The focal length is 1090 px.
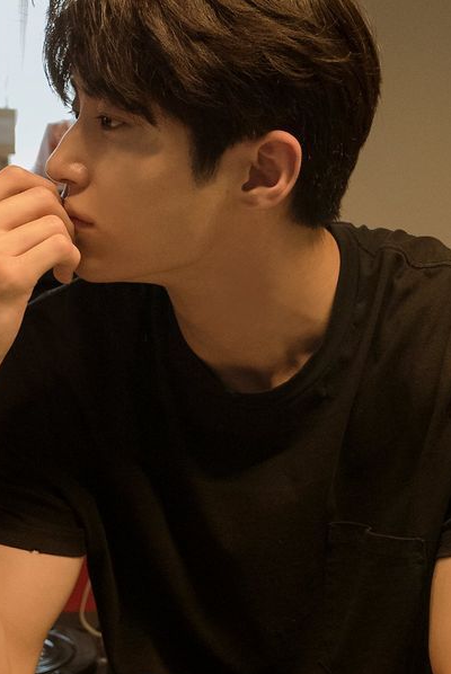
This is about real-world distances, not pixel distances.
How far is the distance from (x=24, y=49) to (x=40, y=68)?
67mm

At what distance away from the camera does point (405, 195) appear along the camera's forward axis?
2505mm

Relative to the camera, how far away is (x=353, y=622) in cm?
124

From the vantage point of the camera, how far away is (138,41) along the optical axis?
1.10 m

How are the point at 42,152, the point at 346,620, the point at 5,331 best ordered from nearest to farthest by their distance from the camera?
the point at 5,331, the point at 346,620, the point at 42,152

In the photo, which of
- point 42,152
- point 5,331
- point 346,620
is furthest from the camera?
point 42,152

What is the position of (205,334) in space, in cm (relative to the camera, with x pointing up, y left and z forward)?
(0, 2, 126)

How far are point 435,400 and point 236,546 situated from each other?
278mm

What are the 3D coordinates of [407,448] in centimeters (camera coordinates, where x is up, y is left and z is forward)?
(-12, -20, 121)

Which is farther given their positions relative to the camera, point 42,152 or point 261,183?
point 42,152

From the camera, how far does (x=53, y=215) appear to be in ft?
3.62

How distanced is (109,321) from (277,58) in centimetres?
38

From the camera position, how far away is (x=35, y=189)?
1112 mm

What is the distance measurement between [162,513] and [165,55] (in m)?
0.52

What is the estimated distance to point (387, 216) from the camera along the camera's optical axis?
251cm

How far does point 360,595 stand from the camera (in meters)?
1.23

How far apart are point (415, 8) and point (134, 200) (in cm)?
152

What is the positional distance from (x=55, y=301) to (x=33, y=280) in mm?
273

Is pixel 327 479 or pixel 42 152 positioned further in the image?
pixel 42 152

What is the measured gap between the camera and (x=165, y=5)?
3.63 feet

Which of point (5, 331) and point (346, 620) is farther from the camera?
point (346, 620)

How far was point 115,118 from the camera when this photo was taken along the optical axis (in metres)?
1.11

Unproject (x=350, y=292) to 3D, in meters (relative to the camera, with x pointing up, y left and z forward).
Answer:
(0.05, -0.15, 1.28)
